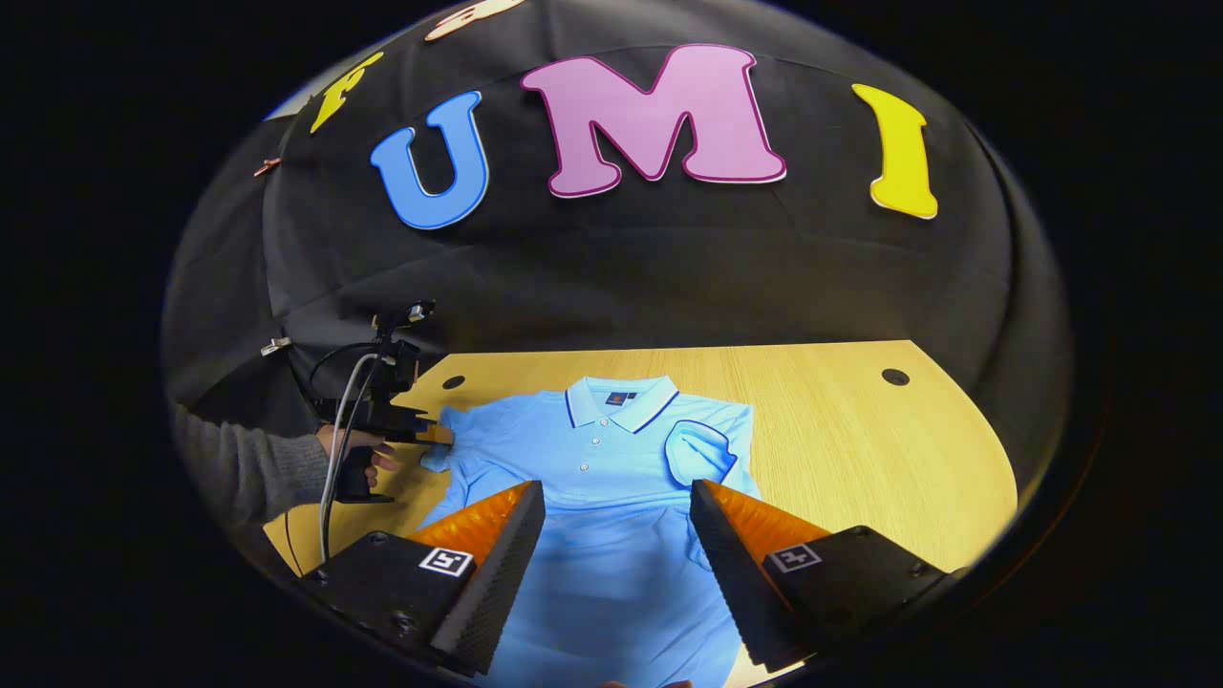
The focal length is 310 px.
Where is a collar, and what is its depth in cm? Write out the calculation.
Pixel: (655, 390)
Edges: (567, 406), (668, 404)
Size in the image = √((668 − 567)² + (406 − 404)²) = 101 px
Real size ≈ 15.1 cm
Distance = focal length × real size / size in the image = 310 × 15.1 / 101 = 46.3 cm
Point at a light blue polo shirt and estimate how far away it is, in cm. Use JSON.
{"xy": [575, 431], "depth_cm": 40.0}
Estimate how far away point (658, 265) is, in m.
0.45
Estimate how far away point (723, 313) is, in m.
0.49
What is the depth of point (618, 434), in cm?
38.3
